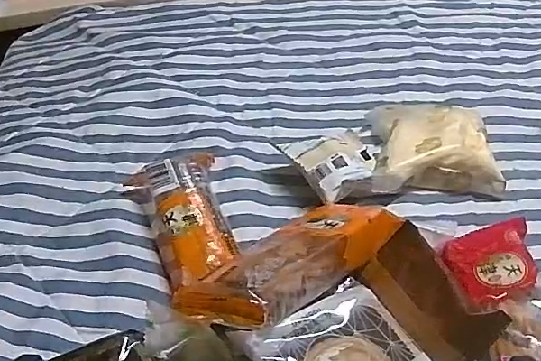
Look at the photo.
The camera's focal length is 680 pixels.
If this photo were printed on thin paper and viewed from the back against a light, which side would the red wrapper be on, right or left?
Answer:
Left.
Which arrow key, left or right, moves a cursor on this image from the orange snack packet near (310, 253) toward the red wrapper?
Answer:
Right.
